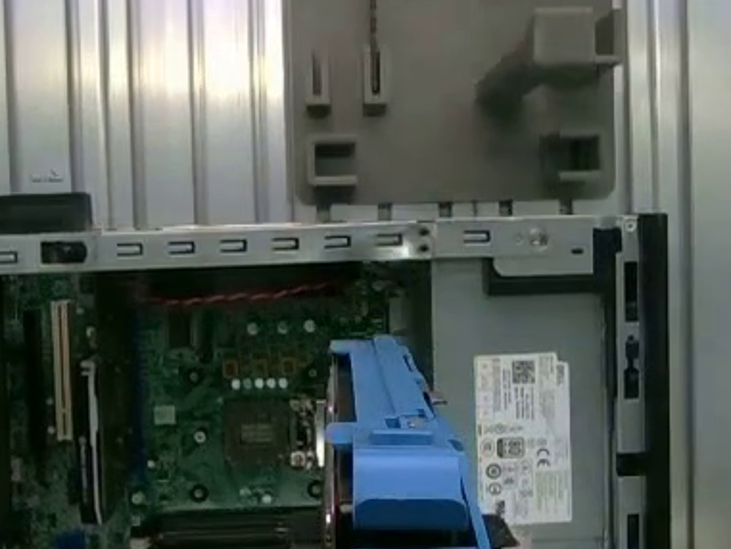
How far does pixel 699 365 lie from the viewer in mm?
509

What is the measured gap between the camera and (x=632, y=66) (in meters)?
0.497

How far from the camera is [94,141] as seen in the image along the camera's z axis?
0.484 meters

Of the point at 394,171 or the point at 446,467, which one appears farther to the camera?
the point at 394,171

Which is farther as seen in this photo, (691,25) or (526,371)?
(691,25)

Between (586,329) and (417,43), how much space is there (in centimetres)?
22.9

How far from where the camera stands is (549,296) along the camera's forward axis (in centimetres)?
34.4

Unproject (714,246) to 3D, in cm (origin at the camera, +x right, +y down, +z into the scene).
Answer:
(23.0, -1.9, 50.5)

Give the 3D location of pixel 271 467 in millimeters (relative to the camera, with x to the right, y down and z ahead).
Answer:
(-60, 123, 487)

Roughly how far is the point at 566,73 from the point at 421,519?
300mm

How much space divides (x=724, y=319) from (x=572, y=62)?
24.7 centimetres

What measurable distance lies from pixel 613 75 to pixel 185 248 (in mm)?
316

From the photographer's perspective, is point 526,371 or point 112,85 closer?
point 526,371

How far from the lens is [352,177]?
45.3cm

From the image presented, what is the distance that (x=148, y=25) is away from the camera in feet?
1.582

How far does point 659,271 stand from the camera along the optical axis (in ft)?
1.094

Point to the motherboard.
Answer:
[235, 400]

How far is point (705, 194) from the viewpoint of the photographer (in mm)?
503
